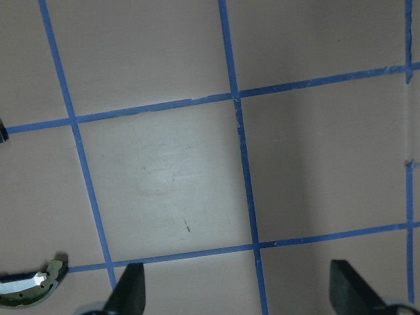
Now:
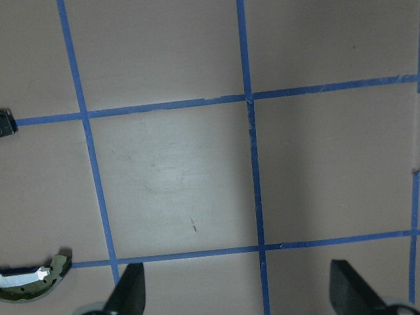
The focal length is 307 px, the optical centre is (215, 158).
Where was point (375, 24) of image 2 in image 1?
[359, 16]
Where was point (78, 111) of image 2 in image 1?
[66, 116]
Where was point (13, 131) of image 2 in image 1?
[4, 139]
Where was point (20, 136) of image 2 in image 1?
[10, 144]
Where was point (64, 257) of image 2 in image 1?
[60, 262]
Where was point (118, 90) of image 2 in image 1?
[105, 94]
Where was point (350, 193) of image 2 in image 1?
[343, 188]
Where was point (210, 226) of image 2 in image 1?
[204, 226]
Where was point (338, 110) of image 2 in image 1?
[327, 105]
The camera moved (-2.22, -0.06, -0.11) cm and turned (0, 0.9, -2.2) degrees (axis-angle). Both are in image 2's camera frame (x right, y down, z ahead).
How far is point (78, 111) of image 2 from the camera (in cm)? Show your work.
Match in image 1: (66, 116)
Lens distortion: small
Without the rotation = (66, 116) rotated by (0, -0.9, 2.2) degrees = (62, 110)
Shift in x = 62 − 78 = -16 px
Pixels from centre = 62 − 215 = -153 px
Depth = (focal length × move right − pixels from centre × move ahead) ÷ shift = (307 × (-2.22) − (-153) × (-0.11)) ÷ (-16) = (-681.54 − 16.83) ÷ (-16) = -698.37 ÷ (-16) = 43.6 cm
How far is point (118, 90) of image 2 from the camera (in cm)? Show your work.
Match in image 1: (105, 94)
Lens distortion: small
Without the rotation = (105, 94) rotated by (0, -0.9, 2.2) degrees = (102, 89)
Shift in x = 102 − 118 = -16 px
Pixels from centre = 102 − 215 = -113 px
Depth = (focal length × move right − pixels from centre × move ahead) ÷ shift = (307 × (-2.22) − (-113) × (-0.11)) ÷ (-16) = (-681.54 − 12.43) ÷ (-16) = -693.97 ÷ (-16) = 43.4 cm
